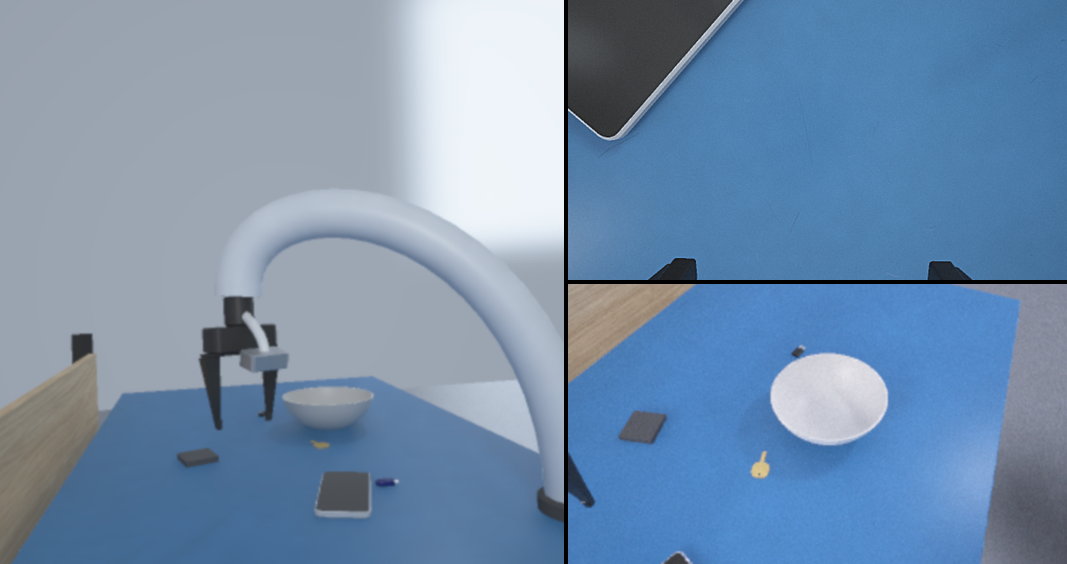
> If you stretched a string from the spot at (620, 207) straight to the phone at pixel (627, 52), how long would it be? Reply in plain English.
Best guess: 10.0 centimetres.
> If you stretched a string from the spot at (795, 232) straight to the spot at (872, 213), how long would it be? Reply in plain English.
Best guess: 5.4 centimetres.
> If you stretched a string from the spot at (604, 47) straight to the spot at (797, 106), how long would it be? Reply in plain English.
Best guess: 11.7 centimetres.
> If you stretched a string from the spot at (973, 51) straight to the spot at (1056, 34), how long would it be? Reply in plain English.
Best guess: 5.2 centimetres.
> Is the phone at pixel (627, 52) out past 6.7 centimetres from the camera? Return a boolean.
true
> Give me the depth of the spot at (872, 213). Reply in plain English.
Looks like 19.6 centimetres.
